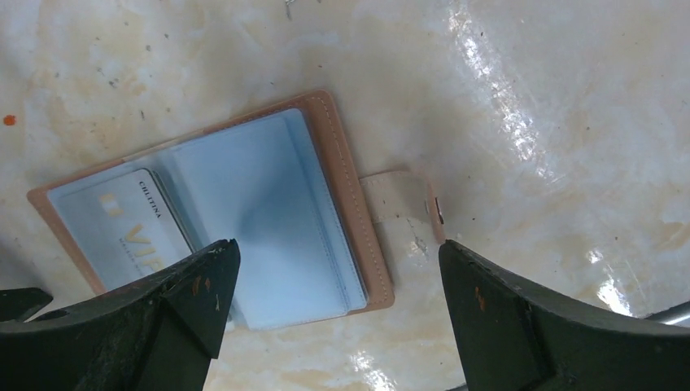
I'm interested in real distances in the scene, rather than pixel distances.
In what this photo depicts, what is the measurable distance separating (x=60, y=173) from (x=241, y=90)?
0.107 m

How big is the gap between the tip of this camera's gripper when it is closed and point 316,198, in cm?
2.2

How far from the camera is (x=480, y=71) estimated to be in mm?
134

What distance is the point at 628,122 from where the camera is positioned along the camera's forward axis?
13.4 cm

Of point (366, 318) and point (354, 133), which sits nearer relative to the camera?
point (354, 133)

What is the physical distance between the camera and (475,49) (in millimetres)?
132

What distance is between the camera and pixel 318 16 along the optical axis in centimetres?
13.5

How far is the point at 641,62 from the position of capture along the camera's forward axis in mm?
127

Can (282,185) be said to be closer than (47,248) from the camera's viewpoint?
Yes

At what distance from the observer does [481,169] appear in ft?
0.482

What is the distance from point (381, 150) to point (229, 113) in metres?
0.068

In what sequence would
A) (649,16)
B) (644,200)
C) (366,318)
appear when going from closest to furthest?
(649,16), (644,200), (366,318)

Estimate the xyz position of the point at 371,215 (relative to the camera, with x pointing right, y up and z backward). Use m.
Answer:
(0.012, -0.008, -0.161)

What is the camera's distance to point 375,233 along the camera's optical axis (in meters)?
0.163

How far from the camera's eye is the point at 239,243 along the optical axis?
16.3 centimetres

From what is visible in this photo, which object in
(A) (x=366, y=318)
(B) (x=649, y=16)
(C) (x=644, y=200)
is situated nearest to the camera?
(B) (x=649, y=16)

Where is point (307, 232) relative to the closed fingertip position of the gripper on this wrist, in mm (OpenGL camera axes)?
(-13, 5, -10)

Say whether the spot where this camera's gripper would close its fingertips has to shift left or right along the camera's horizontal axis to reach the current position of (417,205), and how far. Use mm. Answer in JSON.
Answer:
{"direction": "right", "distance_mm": 36}

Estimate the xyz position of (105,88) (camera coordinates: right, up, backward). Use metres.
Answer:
(-0.108, 0.049, -0.156)

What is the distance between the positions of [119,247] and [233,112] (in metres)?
0.093

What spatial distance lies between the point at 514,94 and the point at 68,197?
0.205 metres

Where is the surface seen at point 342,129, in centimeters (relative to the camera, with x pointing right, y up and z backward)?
(-0.1, 2.9, -14.9)

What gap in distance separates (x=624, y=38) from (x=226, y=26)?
0.490 ft

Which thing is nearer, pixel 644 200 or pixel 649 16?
pixel 649 16

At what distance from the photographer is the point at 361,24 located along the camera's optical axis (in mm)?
134

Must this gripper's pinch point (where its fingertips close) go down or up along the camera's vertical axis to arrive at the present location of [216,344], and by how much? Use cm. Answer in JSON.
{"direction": "down", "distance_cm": 3.2}

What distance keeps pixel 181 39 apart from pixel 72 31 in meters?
0.049
